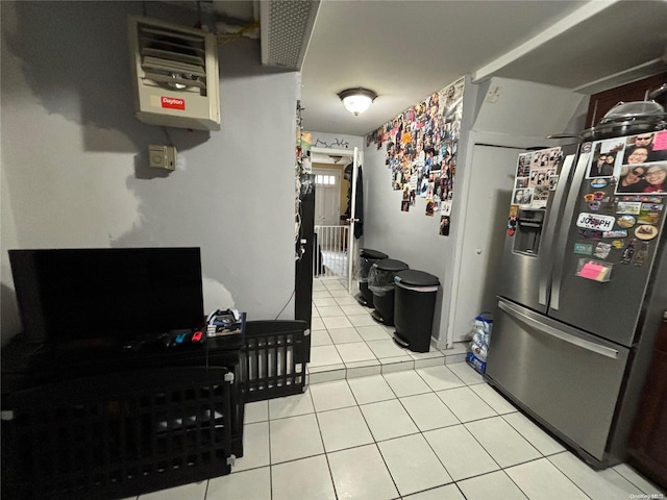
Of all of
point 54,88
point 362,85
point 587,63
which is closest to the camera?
point 54,88

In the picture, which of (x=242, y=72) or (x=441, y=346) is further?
(x=441, y=346)

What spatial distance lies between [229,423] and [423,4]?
2.34 metres

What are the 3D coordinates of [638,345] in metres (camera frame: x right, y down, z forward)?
(1.52, 0.48, 1.33)

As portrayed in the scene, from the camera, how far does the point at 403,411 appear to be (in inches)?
72.4

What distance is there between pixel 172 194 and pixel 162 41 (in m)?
0.75

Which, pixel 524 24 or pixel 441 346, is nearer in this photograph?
pixel 524 24

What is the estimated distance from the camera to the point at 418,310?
2.38 m

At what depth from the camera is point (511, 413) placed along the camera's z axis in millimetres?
1860

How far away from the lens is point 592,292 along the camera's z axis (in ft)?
4.75

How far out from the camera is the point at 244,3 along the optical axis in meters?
1.39

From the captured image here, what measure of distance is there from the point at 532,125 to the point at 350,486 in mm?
2970

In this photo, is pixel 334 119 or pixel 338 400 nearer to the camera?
pixel 338 400

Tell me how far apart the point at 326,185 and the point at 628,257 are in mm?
6504

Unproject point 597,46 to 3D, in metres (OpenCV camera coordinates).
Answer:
(1.56, -1.20, 1.57)

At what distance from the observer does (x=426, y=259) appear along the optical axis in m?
2.71

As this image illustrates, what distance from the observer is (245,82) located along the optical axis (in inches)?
63.2

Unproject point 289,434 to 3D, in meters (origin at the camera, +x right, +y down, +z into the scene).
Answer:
(-0.27, 1.12, 1.61)

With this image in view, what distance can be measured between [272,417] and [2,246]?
1727 mm

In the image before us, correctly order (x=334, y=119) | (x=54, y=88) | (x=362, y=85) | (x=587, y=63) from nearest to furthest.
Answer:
1. (x=54, y=88)
2. (x=587, y=63)
3. (x=362, y=85)
4. (x=334, y=119)

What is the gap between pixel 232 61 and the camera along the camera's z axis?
1.56 metres

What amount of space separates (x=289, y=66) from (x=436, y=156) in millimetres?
1570

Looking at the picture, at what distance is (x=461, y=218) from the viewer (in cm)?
228
